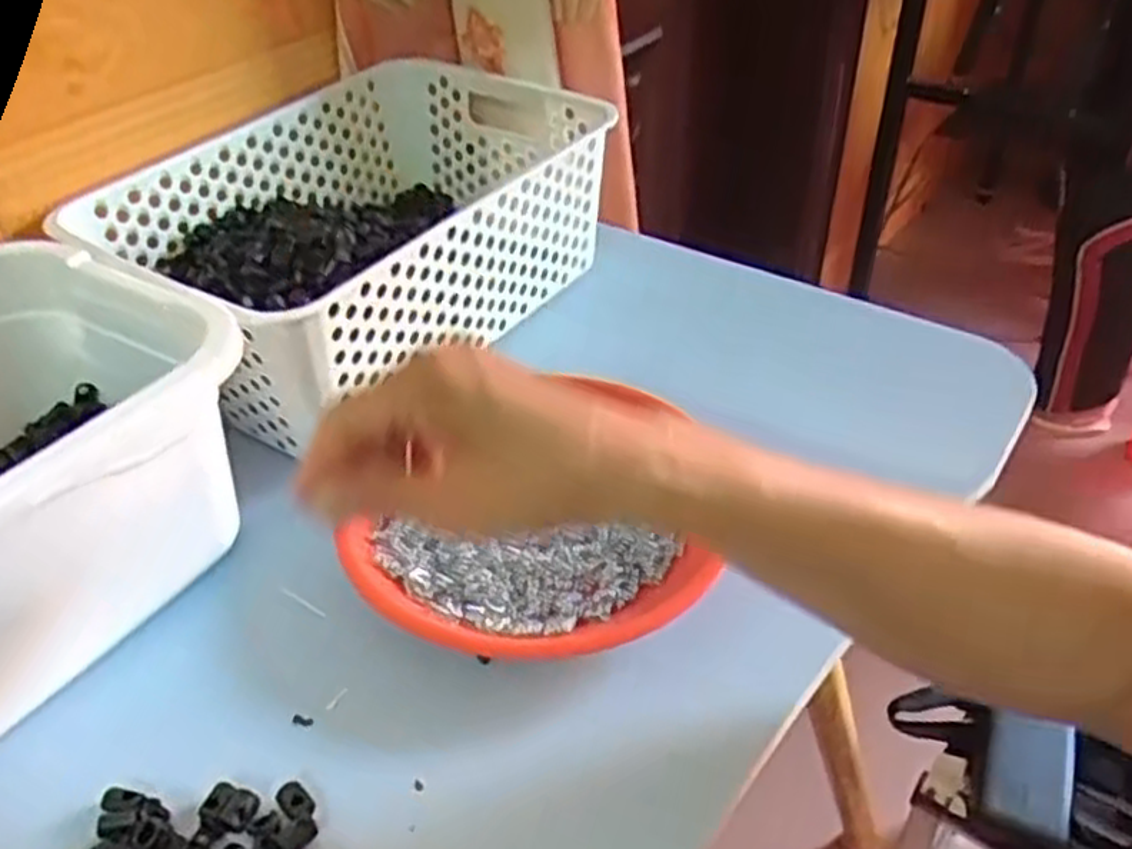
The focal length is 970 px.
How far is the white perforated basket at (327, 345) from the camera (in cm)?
62.5
